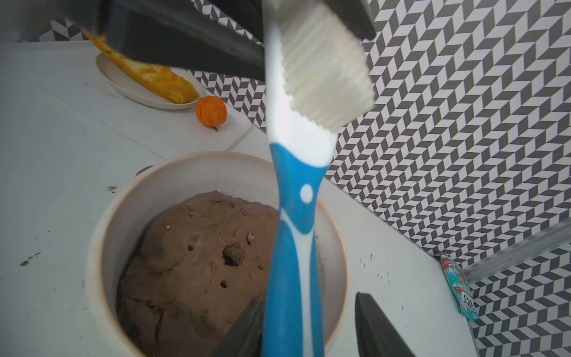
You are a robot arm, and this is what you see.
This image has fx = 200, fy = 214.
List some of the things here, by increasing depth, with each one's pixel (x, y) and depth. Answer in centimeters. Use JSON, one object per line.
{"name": "white bowl", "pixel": [120, 227], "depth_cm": 15.9}
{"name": "brown clay", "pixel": [196, 267], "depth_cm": 18.6}
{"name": "white plate", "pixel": [127, 86], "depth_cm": 42.2}
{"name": "orange pumpkin", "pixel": [211, 111], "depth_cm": 45.9}
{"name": "teal snack packet", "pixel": [457, 280], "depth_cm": 58.3}

